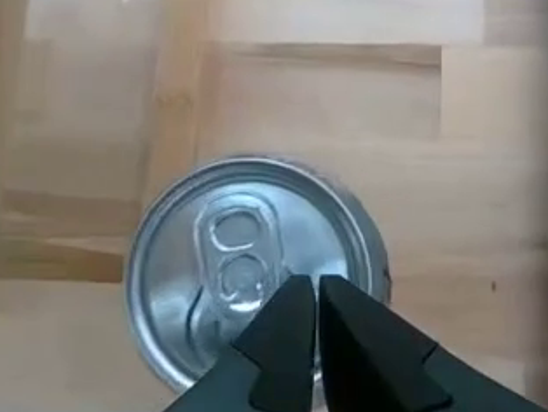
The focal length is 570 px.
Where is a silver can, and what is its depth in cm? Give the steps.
Pixel: (257, 222)
Endpoints: (128, 306), (361, 206)
Size in pixels = sqrt((361 - 128)^2 + (306 - 206)^2) = 254 px
Real size: about 5.6 cm
Distance from the camera = focal length * real size / size in pixels = 570 * 5.6 / 254 = 12.6 cm
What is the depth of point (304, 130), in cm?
25.0
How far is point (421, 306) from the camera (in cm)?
23.4
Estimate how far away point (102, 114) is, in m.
0.261
